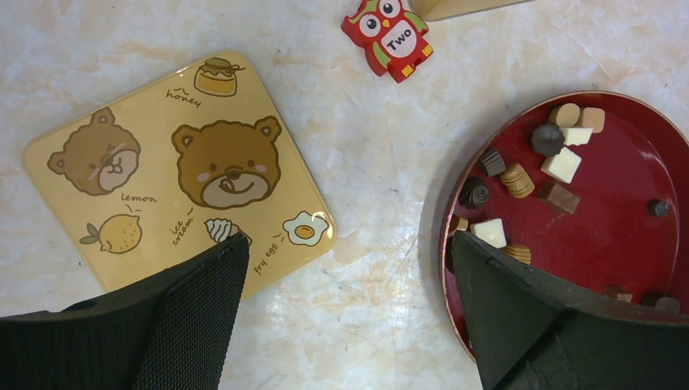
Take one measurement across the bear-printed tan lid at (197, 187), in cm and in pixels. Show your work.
Real size ≈ 18.1 cm
Endpoints: (79, 249), (292, 139)
Size in pixels = √((292 - 79)² + (249 - 139)²) = 240 px
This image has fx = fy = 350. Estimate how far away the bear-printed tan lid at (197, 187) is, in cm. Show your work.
Distance = focal length × real size / size in pixels = 350 × 18.1 / 240 = 26.4 cm
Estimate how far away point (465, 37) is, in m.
0.318
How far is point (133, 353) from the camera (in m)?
0.070
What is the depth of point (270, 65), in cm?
28.8
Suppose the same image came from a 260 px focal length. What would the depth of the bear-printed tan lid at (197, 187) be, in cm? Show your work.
Distance = focal length × real size / size in pixels = 260 × 18.1 / 240 = 19.6 cm
